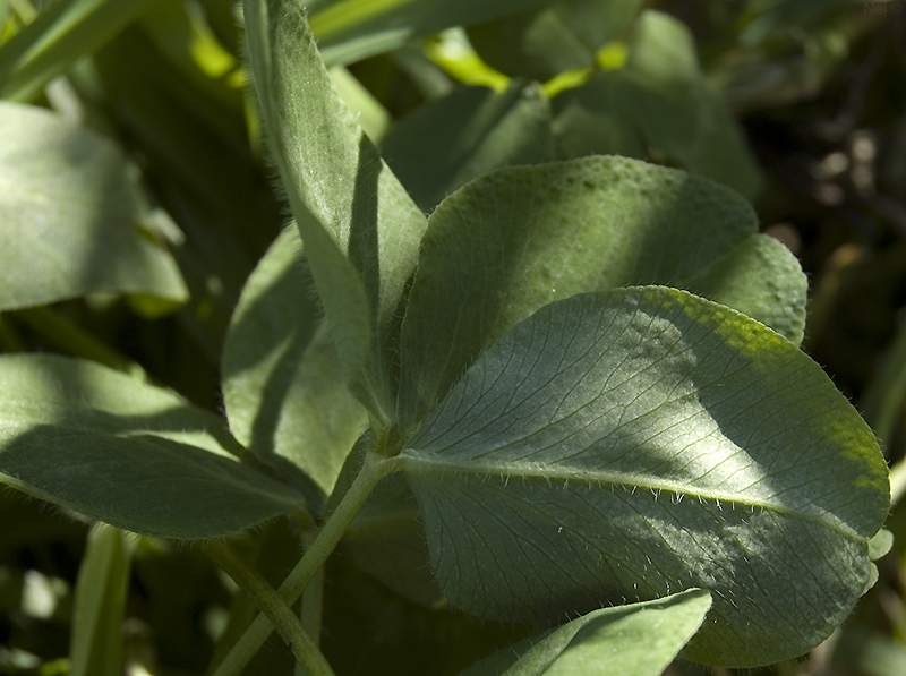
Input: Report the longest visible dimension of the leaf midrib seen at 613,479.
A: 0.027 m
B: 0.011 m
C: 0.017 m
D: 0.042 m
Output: A
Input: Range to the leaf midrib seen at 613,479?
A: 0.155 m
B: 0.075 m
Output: B
